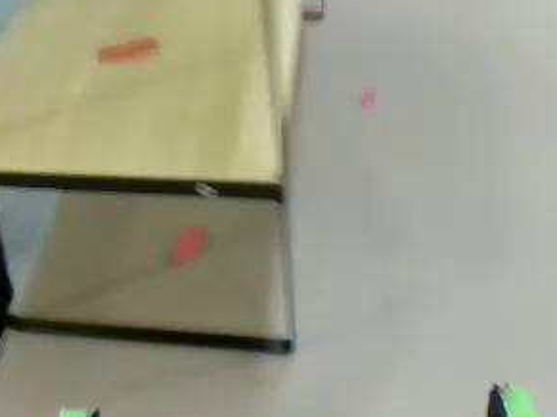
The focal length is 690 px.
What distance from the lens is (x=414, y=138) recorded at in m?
0.583

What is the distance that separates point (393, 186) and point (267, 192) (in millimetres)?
229

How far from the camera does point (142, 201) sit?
0.547 metres

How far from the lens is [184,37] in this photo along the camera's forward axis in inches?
16.54

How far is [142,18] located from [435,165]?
267 mm

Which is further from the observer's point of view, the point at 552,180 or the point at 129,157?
the point at 552,180

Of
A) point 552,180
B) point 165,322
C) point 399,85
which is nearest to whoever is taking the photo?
point 165,322

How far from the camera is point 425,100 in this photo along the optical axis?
0.616 metres

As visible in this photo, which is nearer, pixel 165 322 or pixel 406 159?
pixel 165 322

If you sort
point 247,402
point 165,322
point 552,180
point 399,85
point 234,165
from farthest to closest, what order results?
point 399,85 → point 552,180 → point 165,322 → point 247,402 → point 234,165

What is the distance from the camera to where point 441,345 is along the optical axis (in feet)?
1.481

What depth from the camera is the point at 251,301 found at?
0.481 meters

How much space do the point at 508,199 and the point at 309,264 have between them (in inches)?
6.81

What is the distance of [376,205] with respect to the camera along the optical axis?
535mm

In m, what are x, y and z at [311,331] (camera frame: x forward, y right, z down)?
(0.462, 0.022, 0.083)

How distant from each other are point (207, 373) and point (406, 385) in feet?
0.427

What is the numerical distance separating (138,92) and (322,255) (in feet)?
0.627

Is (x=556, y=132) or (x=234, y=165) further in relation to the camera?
(x=556, y=132)

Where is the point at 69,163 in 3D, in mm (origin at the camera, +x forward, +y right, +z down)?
(351, -109, -24)

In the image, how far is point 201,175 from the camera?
1.117 ft

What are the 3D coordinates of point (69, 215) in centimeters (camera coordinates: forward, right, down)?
(53.9, -16.8, 0.5)

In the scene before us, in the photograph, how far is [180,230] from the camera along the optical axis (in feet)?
1.724

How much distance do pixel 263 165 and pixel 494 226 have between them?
0.249 m
